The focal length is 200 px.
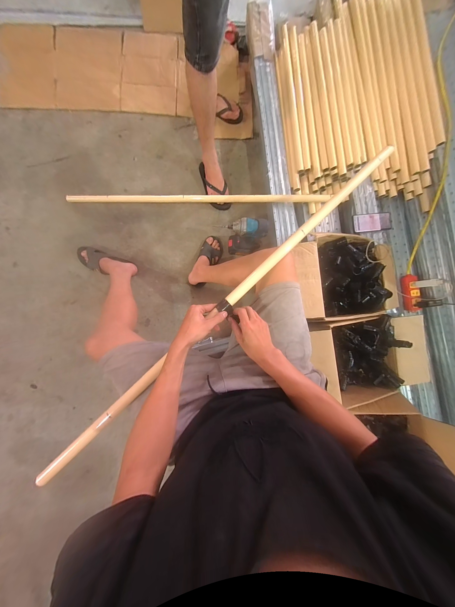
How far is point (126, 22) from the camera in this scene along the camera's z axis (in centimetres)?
96.2

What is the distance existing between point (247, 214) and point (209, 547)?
1028 millimetres

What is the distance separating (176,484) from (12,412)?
102.3 centimetres

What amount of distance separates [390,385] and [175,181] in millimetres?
1283

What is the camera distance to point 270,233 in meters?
0.907

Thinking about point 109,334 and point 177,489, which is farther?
point 109,334

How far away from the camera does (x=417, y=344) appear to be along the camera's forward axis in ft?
2.509

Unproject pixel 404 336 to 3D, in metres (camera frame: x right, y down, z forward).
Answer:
(0.684, 0.129, 0.760)

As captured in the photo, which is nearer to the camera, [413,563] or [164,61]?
[413,563]

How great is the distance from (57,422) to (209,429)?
92.0 cm

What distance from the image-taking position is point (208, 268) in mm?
782

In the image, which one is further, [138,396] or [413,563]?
[138,396]

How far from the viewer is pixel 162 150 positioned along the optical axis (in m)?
0.952

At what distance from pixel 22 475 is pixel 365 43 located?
7.416 ft

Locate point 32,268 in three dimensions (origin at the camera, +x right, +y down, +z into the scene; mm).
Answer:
(-876, -158, 886)

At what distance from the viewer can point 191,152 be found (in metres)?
0.950

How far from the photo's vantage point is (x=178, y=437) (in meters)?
0.407

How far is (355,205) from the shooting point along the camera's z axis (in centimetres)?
83.6

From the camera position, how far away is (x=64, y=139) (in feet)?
3.035

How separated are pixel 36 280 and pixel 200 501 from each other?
1105 millimetres

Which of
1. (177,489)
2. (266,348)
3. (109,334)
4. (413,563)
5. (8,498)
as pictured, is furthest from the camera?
(8,498)

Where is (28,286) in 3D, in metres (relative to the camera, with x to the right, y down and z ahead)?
(-0.889, -0.074, 0.878)

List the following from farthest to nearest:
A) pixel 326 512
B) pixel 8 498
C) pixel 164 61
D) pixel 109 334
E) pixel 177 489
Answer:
pixel 164 61
pixel 8 498
pixel 109 334
pixel 177 489
pixel 326 512
